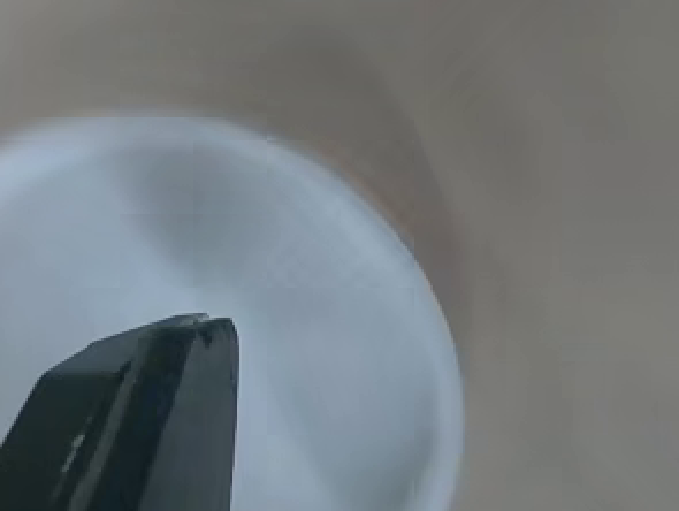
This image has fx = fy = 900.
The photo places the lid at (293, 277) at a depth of 110 mm.
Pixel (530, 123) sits 108 mm from the camera.
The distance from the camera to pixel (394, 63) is 108 mm.
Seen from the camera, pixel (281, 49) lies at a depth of 108 mm.
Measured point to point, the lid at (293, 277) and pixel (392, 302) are 12 mm apart.
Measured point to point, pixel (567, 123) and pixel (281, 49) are 35 mm apart.
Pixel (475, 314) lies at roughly 109 mm from the camera.
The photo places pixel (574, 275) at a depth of 109 mm.
